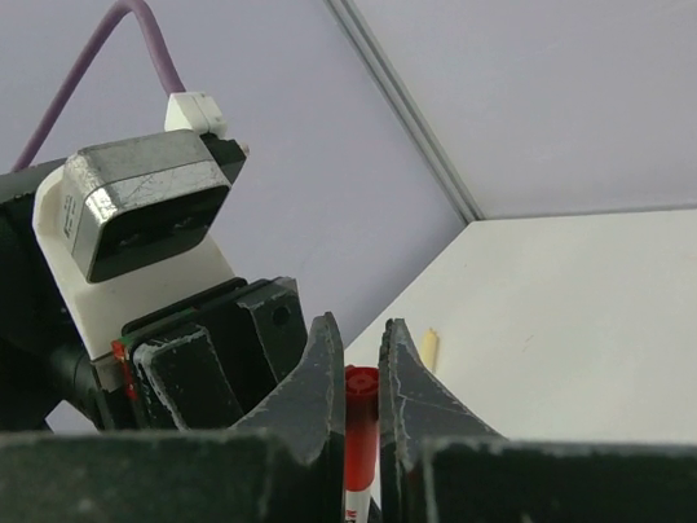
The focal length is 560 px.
farther object (the point at (533, 77) | the point at (635, 299))	point at (533, 77)
depth of the point at (14, 295) (centimeters)	22.1
camera depth of the point at (419, 194) (centimeters)	101.2
nearer to lens (the point at (131, 407) / the point at (673, 205))	point at (131, 407)
depth reading for the point at (47, 354) (centimeters)	23.5
